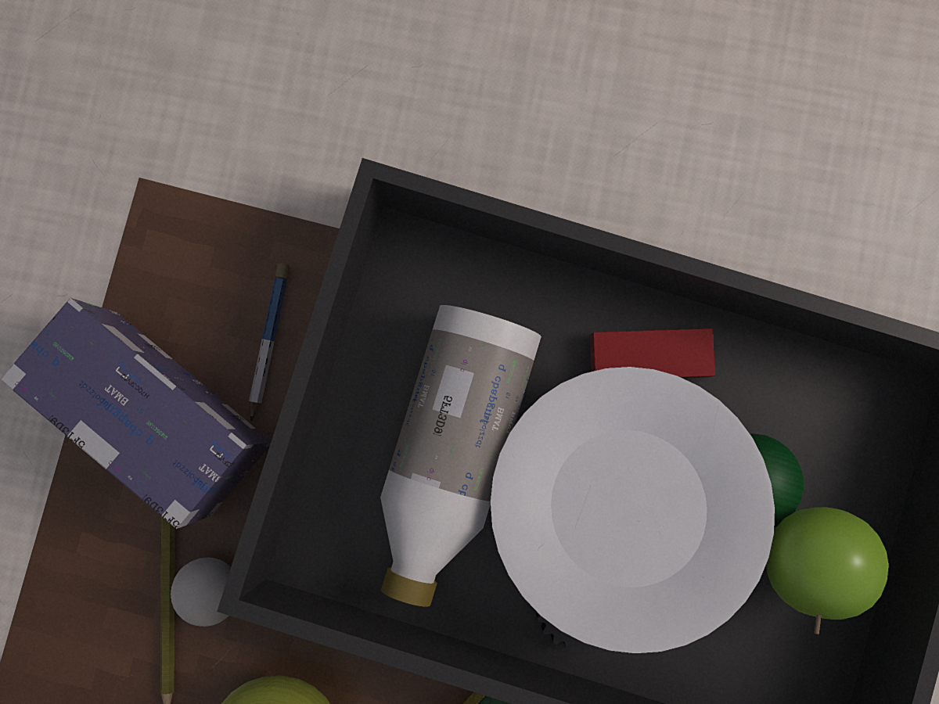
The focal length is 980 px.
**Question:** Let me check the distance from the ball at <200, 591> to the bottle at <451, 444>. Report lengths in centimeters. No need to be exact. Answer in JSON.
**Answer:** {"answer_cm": 17}

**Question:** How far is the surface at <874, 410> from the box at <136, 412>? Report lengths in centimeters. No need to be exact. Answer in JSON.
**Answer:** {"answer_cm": 44}

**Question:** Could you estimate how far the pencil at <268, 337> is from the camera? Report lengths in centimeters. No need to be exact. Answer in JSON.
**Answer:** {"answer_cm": 61}

